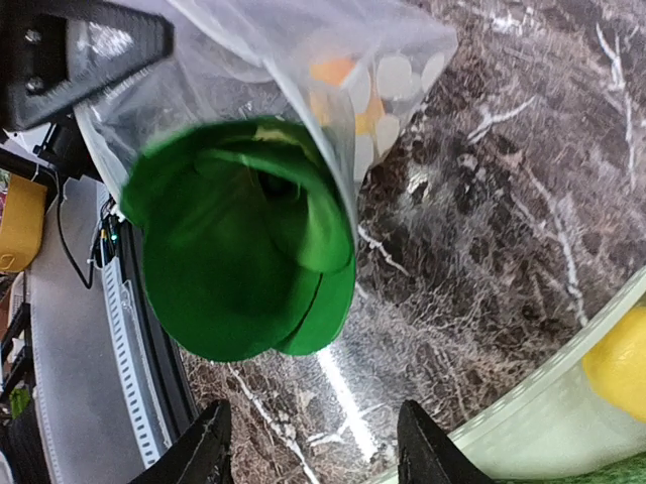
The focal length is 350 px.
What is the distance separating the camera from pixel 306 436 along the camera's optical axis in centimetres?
24.8

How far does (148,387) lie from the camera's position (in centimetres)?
34.4

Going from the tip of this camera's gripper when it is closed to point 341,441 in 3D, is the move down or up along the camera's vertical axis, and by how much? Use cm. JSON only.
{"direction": "down", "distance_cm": 9.9}

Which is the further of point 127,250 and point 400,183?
point 127,250

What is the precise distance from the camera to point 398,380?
228 millimetres

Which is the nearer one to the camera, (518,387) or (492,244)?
(518,387)

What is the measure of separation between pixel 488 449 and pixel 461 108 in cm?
25.9

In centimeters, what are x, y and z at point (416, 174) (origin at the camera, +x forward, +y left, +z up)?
(26.1, -8.1, 5.3)

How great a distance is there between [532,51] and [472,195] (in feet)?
0.50

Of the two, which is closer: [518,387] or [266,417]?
[518,387]

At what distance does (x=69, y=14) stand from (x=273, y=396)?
0.29m

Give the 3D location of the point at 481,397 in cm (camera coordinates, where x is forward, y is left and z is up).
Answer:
(19.7, -11.2, -10.4)

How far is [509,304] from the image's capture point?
20.5cm

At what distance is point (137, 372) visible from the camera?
360mm

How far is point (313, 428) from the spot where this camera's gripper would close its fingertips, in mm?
181

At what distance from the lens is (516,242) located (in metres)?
0.21

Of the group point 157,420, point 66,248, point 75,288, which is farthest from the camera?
point 66,248

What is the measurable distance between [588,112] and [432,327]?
0.693ft

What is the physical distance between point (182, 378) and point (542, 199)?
365 mm

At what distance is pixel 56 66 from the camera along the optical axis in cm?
10.8

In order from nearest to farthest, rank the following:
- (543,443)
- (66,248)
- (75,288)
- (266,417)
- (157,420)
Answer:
(543,443)
(266,417)
(157,420)
(75,288)
(66,248)

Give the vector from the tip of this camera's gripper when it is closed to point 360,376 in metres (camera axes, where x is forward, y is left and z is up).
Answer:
(0.148, -0.034, -0.047)

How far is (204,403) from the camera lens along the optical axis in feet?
0.99

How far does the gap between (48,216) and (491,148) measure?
34.51 inches

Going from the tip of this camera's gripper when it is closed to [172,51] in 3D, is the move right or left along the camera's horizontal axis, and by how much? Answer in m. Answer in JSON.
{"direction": "left", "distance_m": 0.056}

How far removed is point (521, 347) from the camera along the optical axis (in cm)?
19.3

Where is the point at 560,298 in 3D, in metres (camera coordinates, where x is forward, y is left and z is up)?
(0.188, -0.164, -0.037)
